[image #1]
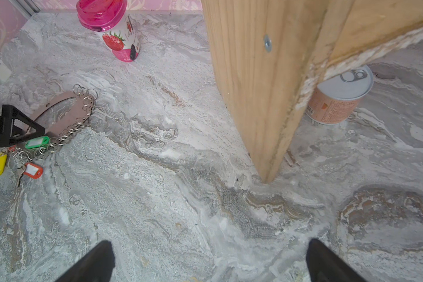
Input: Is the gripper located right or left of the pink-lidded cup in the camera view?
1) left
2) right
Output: 2
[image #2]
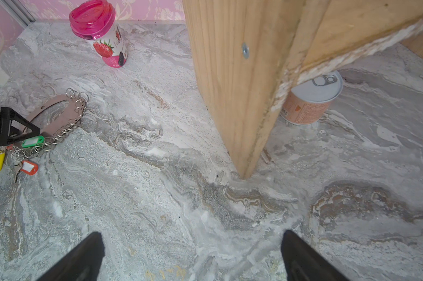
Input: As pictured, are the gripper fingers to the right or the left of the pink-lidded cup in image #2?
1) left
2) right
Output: 2
